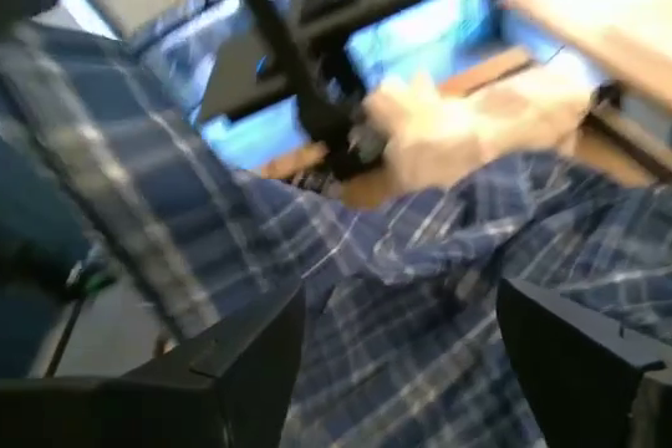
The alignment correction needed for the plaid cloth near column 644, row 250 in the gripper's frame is 24 cm right and 9 cm down.
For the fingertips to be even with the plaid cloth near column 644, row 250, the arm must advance 24 cm.
